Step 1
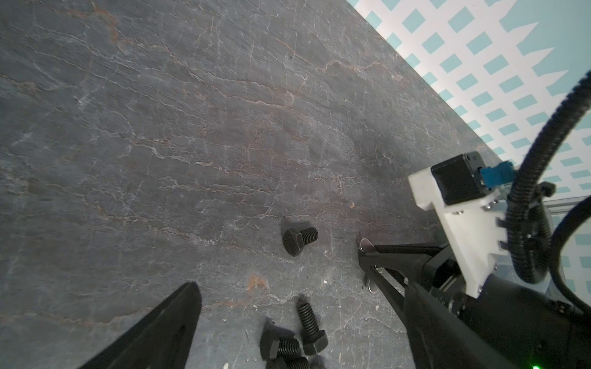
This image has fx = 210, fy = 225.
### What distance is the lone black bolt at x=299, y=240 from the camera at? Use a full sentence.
Along the camera's viewing axis, the lone black bolt at x=299, y=240 is 0.190 metres out.

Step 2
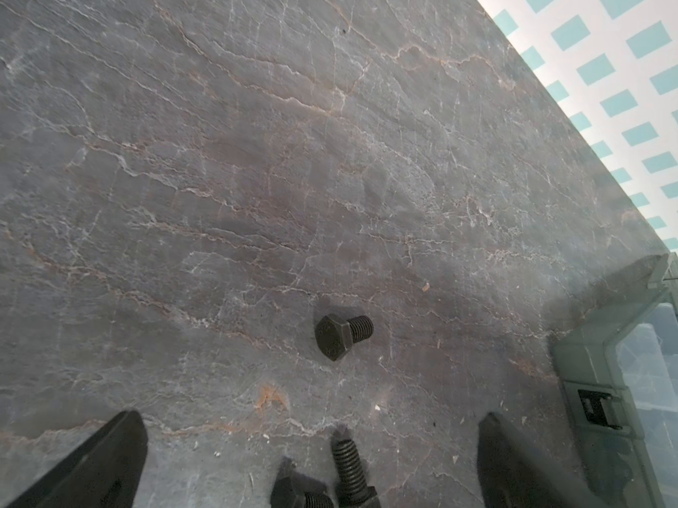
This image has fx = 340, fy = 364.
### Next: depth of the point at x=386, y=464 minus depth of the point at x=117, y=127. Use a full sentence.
The point at x=386, y=464 is more remote from the camera than the point at x=117, y=127 by 0.058 metres.

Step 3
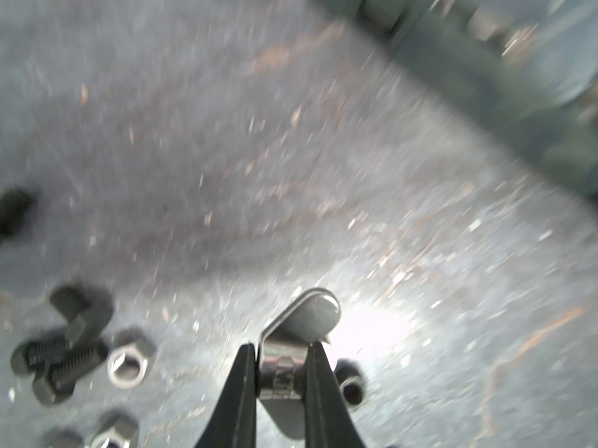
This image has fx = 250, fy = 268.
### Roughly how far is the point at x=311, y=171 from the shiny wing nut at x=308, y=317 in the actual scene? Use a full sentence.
The point at x=311, y=171 and the shiny wing nut at x=308, y=317 are 0.107 metres apart.

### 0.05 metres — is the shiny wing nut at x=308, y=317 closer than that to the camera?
nope

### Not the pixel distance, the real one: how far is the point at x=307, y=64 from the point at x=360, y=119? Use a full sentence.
The Euclidean distance from the point at x=307, y=64 to the point at x=360, y=119 measures 0.051 metres.

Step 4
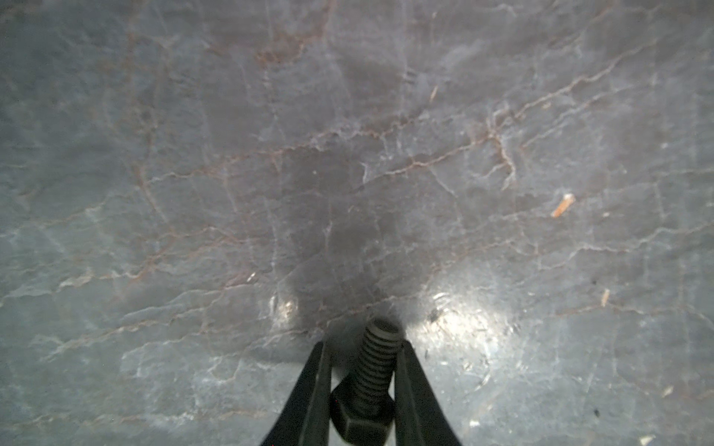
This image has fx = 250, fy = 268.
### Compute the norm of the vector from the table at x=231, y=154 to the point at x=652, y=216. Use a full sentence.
The vector from the table at x=231, y=154 to the point at x=652, y=216 has a length of 0.145 metres.

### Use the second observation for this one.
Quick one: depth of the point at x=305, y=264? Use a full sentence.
As far as I can tell, the point at x=305, y=264 is 0.206 metres from the camera.

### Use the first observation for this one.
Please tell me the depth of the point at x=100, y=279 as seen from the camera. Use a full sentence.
Relative to the camera, the point at x=100, y=279 sits at a depth of 0.139 metres.

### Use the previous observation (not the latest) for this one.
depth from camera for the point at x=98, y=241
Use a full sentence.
The point at x=98, y=241 appears at a camera distance of 0.157 metres.

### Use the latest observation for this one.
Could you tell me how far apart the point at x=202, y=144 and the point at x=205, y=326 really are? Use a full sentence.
Measured point to point, the point at x=202, y=144 and the point at x=205, y=326 are 0.063 metres apart.

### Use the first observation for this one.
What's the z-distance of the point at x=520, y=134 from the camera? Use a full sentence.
In camera coordinates, the point at x=520, y=134 has a depth of 0.512 metres.

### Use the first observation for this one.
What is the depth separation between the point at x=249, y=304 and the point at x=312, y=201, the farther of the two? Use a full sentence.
From the viewpoint, the point at x=312, y=201 is farther than the point at x=249, y=304 by approximately 0.056 metres.

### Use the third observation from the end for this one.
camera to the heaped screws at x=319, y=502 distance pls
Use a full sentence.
As far as I can tell, the heaped screws at x=319, y=502 are 0.175 metres from the camera.

